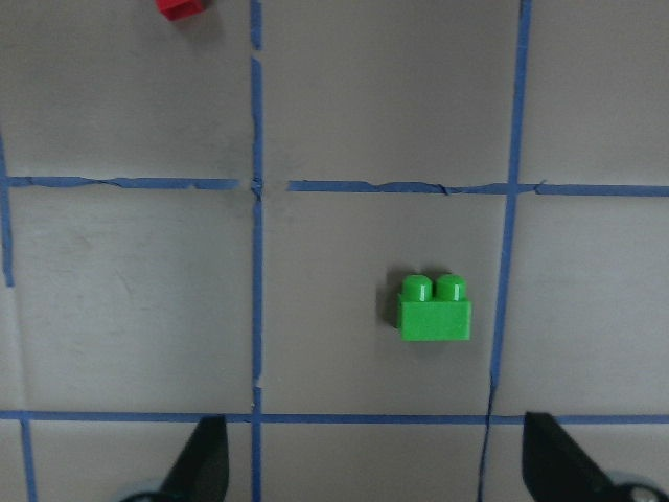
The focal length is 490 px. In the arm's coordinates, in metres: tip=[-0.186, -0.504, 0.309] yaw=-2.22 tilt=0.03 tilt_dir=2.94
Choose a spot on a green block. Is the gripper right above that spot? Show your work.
Green block: at (429, 318)
Going straight down, the gripper lands at: (346, 267)
Error right in the picture ≈ 0.074 m
Error up in the picture ≈ -0.044 m
Picture right, in the arm's axes = (cos(yaw), sin(yaw)) = (cos(-2.22), sin(-2.22)) = (-0.605, -0.797)
Picture up, in the arm's axes = (-sin(yaw), cos(yaw)) = (0.797, -0.605)
Move = error right × picture right + error up × picture up = 0.074 × (-0.605, -0.797) + (-0.044) × (0.797, -0.605) = (-0.080, -0.032) m
Target = tip + move = (-0.186, -0.504) + (-0.080, -0.032) = (-0.266, -0.536) m
Distance to move = √((-0.080)² + (-0.032)²) = 0.086 m
Lined up (within 0.02 m)? 0.086 ≥ 0.02, so no
